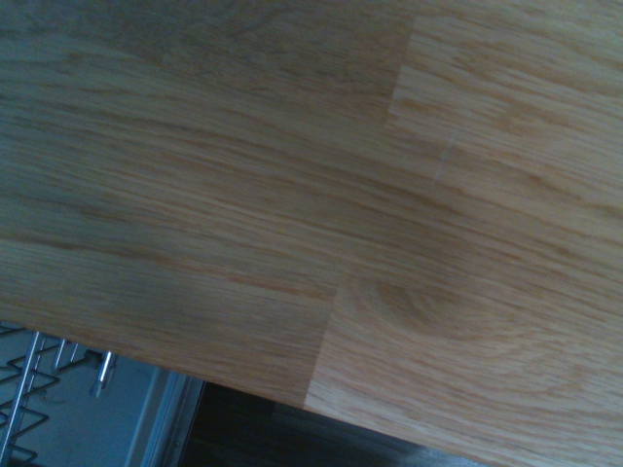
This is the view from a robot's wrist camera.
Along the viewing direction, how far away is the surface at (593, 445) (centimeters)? roughly 20.9 cm
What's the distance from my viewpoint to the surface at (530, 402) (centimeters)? roughly 20.9 cm
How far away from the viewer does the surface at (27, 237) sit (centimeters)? roughly 21.0 cm
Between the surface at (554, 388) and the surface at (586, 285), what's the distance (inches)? roughly 1.5 in
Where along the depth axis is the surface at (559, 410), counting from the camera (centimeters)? roughly 20.9 cm
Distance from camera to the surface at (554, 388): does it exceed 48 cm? no
